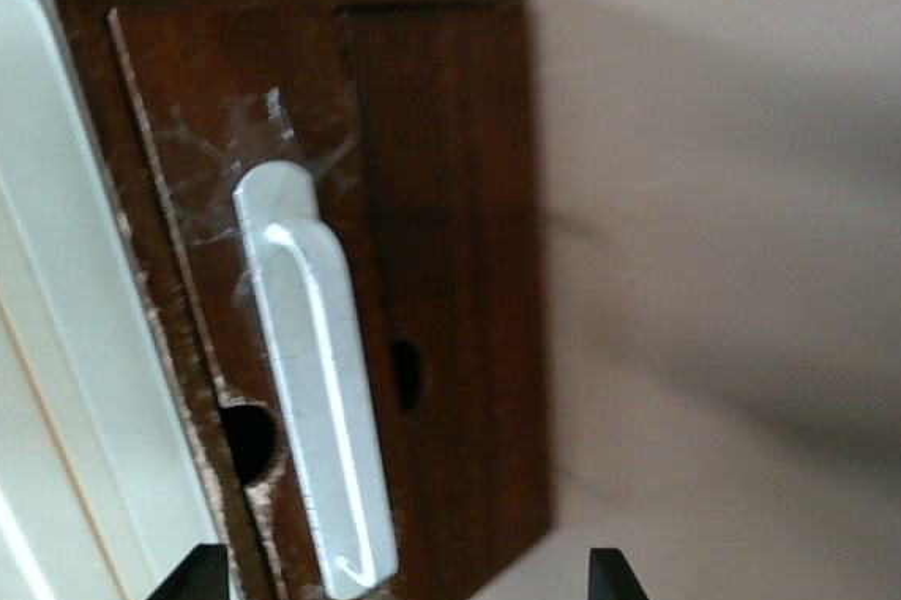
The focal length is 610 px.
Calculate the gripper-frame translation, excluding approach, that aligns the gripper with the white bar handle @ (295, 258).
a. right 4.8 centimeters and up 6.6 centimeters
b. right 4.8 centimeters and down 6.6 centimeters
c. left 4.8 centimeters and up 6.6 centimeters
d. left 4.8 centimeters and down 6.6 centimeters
c. left 4.8 centimeters and up 6.6 centimeters
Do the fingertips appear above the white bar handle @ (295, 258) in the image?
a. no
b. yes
a. no
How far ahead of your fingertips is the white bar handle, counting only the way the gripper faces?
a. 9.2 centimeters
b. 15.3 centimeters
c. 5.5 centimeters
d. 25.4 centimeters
a. 9.2 centimeters
